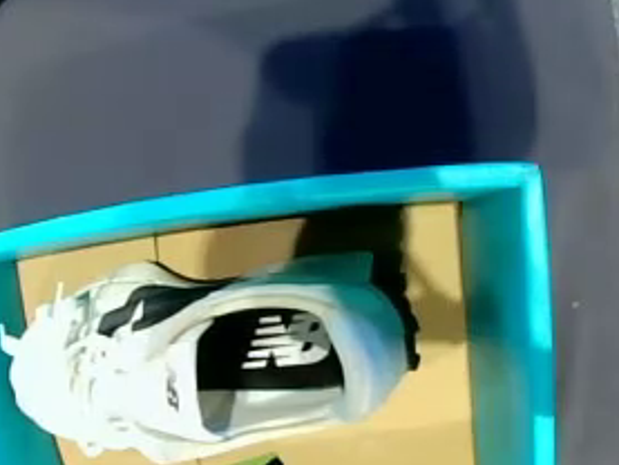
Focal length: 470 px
Input: Is the distance from the camera to point <166, 242> greater than the distance to point <479, 423>? Write 1 for yes and 0 for no.
Output: 1
Input: Order point <519, 25> and point <94, 130> by distance to the camera: which is closest?
Output: Point <519, 25>
Input: What is the range offset of point <575, 240> behind point <235, 289>? Round it.
Output: 0.05 meters
Input: Camera distance of point <242, 95>? Round it.
Output: 0.32 meters
